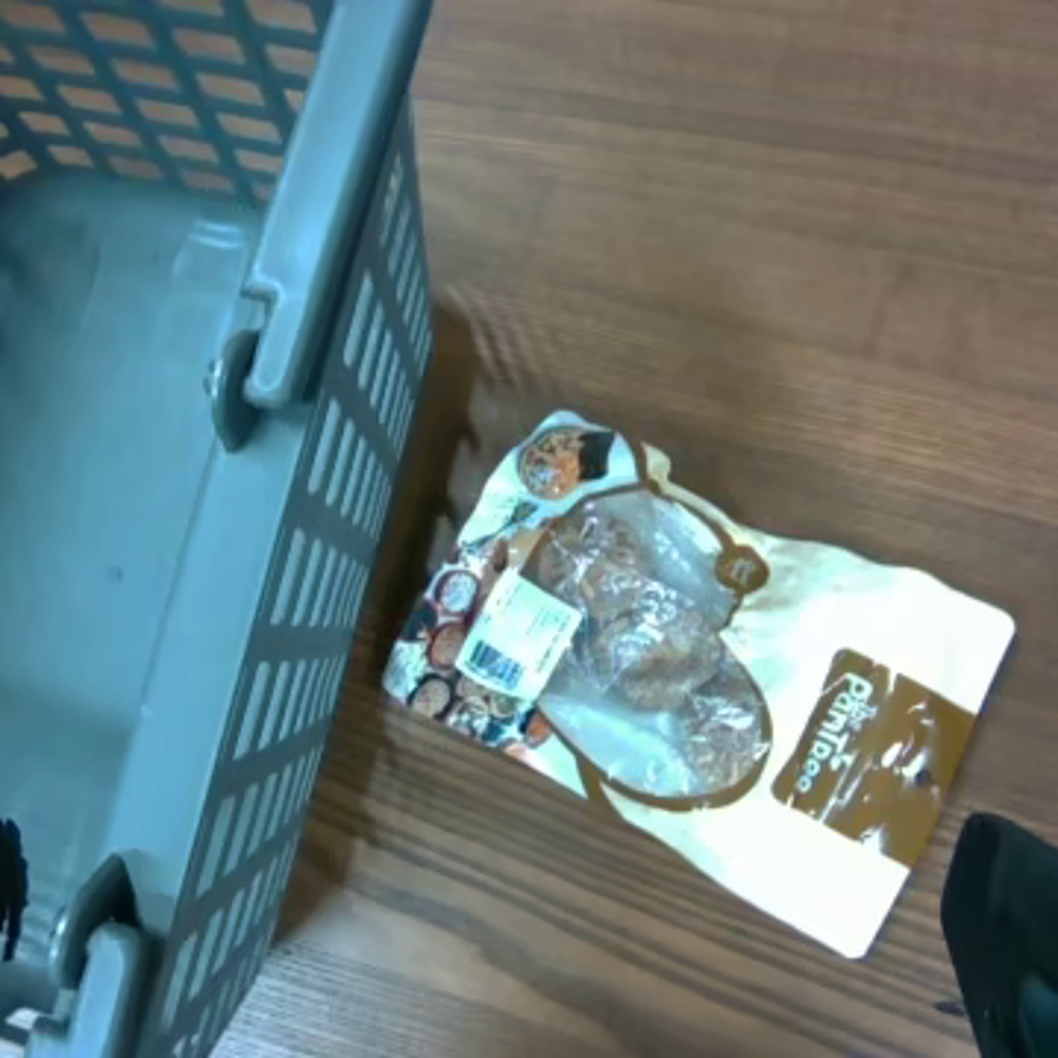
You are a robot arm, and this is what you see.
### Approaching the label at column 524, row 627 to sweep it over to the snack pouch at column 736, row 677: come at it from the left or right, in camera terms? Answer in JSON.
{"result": "left"}

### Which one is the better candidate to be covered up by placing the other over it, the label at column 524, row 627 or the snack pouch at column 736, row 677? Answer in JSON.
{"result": "the label"}

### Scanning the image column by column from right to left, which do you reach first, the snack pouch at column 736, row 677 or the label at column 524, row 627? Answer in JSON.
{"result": "the snack pouch"}

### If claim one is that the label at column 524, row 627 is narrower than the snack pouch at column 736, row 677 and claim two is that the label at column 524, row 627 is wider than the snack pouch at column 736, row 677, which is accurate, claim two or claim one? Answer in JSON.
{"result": "claim one"}

